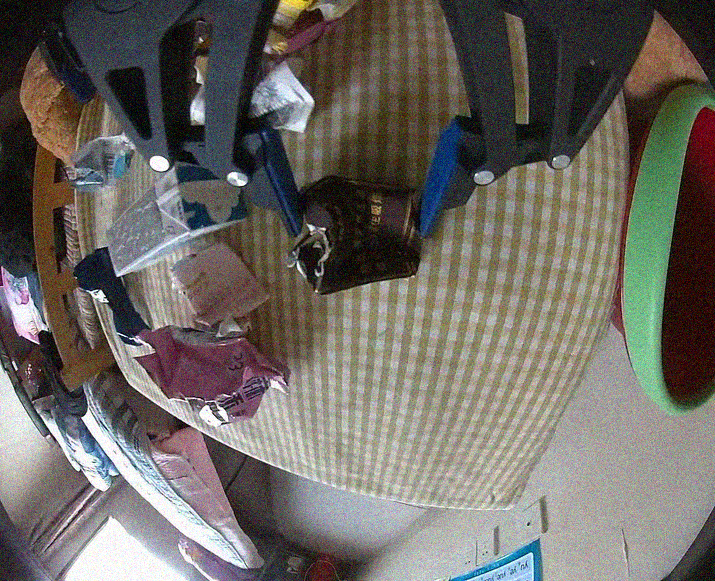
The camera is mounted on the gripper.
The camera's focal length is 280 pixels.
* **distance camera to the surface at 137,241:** 12.8 centimeters
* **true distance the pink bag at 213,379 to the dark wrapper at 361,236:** 13.9 centimeters
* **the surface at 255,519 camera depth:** 97.3 centimeters
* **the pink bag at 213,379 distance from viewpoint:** 16.5 centimeters
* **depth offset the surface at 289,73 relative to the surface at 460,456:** -9.0 centimeters
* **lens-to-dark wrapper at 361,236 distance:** 11.7 centimeters
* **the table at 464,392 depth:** 15.8 centimeters
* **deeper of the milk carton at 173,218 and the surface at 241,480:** the surface at 241,480
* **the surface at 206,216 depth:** 12.5 centimeters
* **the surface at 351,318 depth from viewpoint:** 16.3 centimeters
